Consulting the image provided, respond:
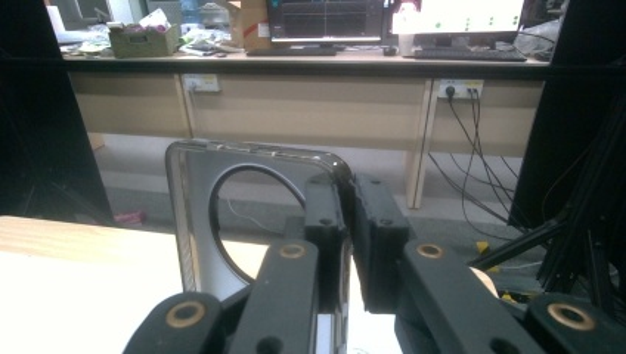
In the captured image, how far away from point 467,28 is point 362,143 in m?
0.764

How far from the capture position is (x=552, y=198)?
3.877ft

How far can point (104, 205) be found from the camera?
4.569 feet

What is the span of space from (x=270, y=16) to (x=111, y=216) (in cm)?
125.0

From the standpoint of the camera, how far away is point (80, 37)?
1.812m

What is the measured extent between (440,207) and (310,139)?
78.1cm

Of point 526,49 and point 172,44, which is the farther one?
point 172,44

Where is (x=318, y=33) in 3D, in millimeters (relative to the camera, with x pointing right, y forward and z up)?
(28, 1682, 768)

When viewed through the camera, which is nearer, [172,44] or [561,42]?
[561,42]

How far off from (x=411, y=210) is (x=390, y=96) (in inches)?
24.17

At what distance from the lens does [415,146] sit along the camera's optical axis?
1.561m

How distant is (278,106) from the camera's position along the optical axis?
1.585 meters

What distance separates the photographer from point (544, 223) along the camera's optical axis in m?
1.249

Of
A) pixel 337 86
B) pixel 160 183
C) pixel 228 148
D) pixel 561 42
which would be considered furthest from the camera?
pixel 160 183

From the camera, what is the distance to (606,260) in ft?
3.277

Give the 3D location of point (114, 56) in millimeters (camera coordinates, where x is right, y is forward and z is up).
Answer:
(-948, 1519, 584)

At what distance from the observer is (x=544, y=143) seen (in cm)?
111.1
